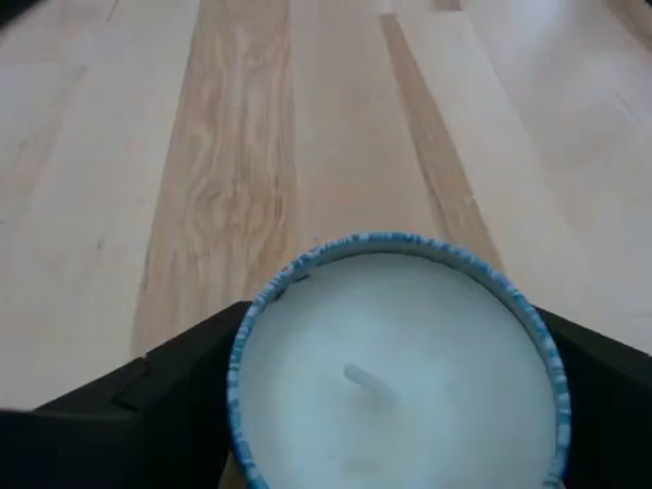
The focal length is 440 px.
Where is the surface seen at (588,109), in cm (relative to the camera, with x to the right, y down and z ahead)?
(12.1, -6.2, 19.7)

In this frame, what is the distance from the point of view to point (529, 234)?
0.153 m

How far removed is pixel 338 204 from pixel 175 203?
0.194 ft

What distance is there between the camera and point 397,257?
9.5cm

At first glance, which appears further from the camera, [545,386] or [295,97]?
[295,97]

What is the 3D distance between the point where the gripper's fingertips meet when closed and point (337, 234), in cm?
5.1

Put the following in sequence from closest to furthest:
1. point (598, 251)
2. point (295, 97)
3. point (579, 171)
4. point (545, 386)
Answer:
point (545, 386), point (598, 251), point (579, 171), point (295, 97)

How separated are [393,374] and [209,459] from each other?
3.8 centimetres

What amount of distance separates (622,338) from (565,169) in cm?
7.4

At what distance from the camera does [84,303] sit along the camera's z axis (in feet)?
0.448

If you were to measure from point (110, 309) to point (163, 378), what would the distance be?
0.079 meters

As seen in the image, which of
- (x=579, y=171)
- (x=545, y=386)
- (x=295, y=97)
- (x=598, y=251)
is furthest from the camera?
(x=295, y=97)

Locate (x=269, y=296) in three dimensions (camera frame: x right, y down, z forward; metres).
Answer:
(-0.011, 0.011, 0.090)

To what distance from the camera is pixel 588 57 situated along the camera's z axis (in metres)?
0.224

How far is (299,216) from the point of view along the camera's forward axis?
158 mm

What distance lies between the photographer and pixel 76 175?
171mm

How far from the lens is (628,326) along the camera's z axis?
0.131 meters

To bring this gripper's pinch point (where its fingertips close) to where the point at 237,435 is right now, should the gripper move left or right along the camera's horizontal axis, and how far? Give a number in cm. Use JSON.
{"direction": "left", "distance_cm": 3.0}

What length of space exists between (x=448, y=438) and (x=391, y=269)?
3.5cm

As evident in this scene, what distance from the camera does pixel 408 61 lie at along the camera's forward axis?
0.723ft

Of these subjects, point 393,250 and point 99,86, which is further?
point 99,86

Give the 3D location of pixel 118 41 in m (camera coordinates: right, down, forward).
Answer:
(-0.107, -0.105, 0.231)

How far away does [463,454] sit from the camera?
0.259 ft

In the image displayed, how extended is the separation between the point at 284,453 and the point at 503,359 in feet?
0.148

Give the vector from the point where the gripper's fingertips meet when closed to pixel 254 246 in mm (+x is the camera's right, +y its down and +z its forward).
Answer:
(-38, -19, 41)

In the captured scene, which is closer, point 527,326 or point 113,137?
point 527,326

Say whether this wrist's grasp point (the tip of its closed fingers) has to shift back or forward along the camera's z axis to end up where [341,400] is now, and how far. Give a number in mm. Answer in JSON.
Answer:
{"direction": "back", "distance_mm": 25}
